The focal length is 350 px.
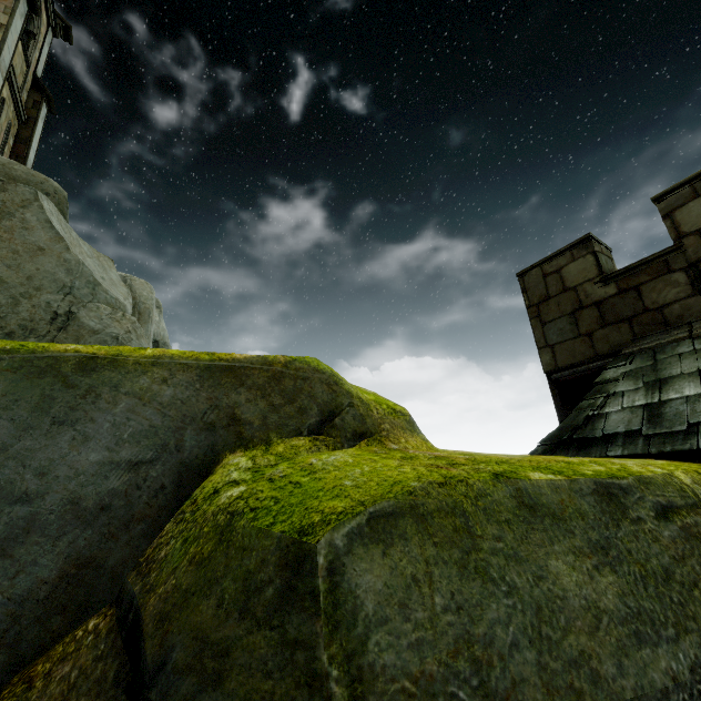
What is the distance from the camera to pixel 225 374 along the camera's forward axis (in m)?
2.60

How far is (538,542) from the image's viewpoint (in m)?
1.46

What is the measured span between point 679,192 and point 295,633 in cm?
659

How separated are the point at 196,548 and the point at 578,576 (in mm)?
1550

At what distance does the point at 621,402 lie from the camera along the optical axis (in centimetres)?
447

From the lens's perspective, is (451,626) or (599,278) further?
(599,278)

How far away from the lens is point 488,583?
4.31 ft

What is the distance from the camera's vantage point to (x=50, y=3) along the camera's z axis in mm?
15731

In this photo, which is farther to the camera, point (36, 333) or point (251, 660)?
point (36, 333)

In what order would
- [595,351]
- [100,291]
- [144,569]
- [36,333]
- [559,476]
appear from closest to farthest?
[144,569] → [559,476] → [595,351] → [36,333] → [100,291]

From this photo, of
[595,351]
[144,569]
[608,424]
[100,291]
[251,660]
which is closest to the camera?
[251,660]

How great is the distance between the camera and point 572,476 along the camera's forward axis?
5.81 ft

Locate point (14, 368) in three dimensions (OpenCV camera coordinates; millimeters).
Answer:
(-2041, 113, 2163)

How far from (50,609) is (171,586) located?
0.98 metres

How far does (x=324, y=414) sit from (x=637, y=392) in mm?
4152

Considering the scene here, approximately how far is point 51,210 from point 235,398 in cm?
991

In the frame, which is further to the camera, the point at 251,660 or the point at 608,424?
the point at 608,424

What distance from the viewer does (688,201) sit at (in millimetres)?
4682

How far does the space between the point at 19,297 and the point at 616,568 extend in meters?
10.0

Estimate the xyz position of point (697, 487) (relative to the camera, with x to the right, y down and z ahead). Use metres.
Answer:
(1.82, 0.72, 1.86)

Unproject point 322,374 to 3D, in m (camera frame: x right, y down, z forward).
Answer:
(-0.23, 0.20, 2.89)

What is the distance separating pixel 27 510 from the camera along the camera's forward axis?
190cm

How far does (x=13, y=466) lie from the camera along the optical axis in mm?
1953
